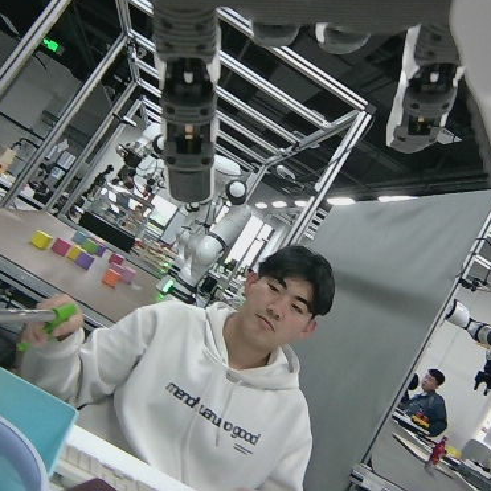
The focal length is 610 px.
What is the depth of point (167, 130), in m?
0.19
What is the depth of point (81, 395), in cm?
130.2
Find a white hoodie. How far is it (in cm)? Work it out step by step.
Location: (223, 428)
Edges: (95, 329), (309, 457)
Apparent size = sqrt((309 - 95)**2 + (457 - 329)**2) = 249 px
Physical size ~ 57.9 cm
Distance from the camera = focal length * physical size / apparent size = 610 * 57.9 / 249 = 141.8 cm
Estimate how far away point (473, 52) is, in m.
0.08
